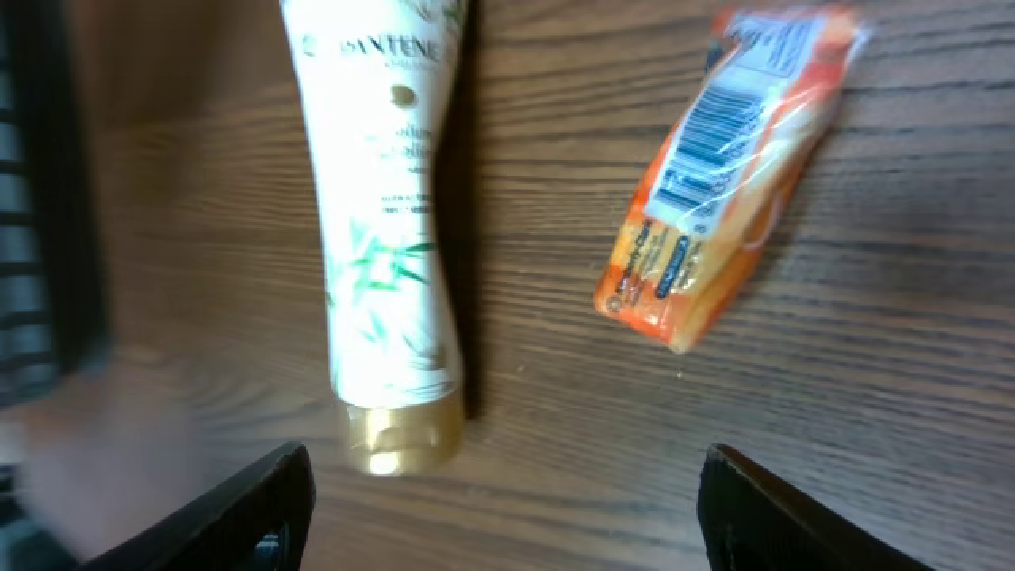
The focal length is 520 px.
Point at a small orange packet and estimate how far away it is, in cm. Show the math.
Pixel: (717, 184)
Endpoints: (669, 135), (792, 193)
Size in pixels = sqrt((792 - 669)^2 + (193 - 135)^2) = 136 px
Physical size: about 2.8 cm
Distance = focal length * physical size / size in pixels = 520 * 2.8 / 136 = 10.7 cm
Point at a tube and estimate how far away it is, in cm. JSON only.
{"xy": [371, 48], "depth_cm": 16.0}
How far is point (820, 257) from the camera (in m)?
0.139
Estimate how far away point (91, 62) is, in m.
0.383
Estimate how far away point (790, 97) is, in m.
0.090
